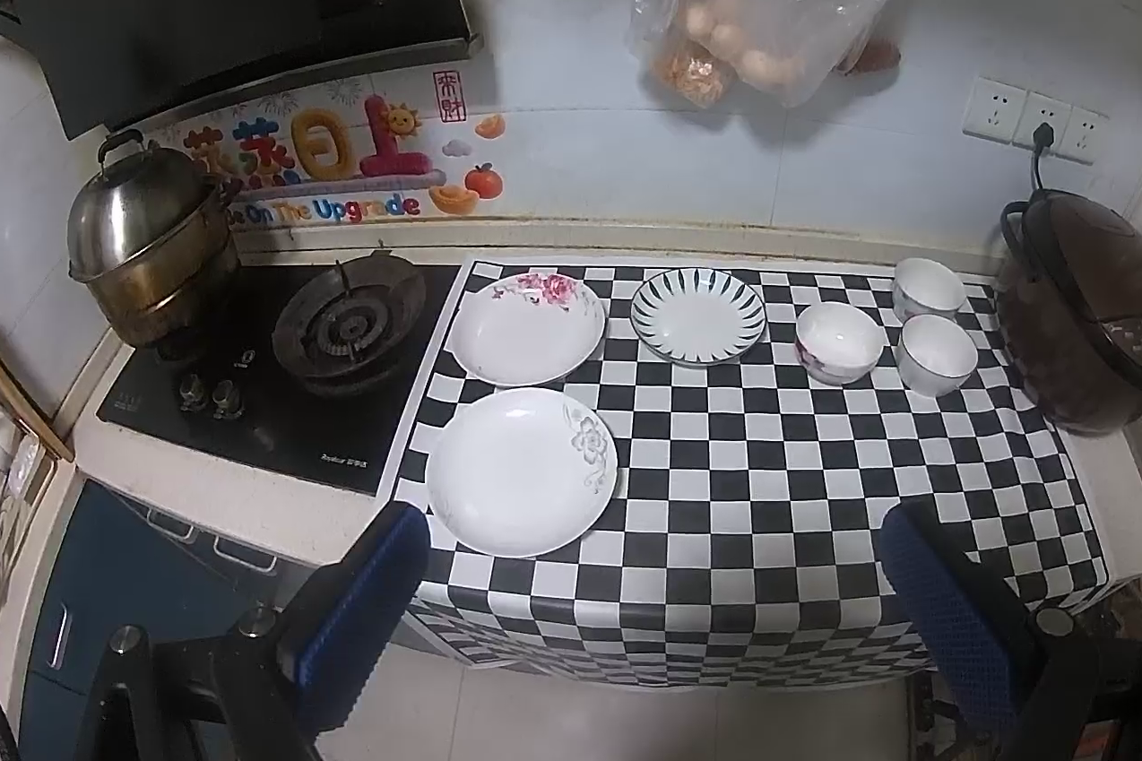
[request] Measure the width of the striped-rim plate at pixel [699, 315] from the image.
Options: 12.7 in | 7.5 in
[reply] 7.5 in
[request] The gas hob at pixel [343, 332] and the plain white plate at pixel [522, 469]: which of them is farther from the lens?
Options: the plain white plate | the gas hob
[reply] the gas hob
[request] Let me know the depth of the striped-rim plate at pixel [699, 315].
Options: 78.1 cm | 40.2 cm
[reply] 78.1 cm
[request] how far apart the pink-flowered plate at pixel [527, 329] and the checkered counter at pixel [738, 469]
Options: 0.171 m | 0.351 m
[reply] 0.351 m
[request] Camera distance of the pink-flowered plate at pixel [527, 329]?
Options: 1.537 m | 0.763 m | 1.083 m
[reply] 0.763 m
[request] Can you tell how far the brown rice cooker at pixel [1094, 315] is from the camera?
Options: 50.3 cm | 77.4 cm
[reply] 50.3 cm
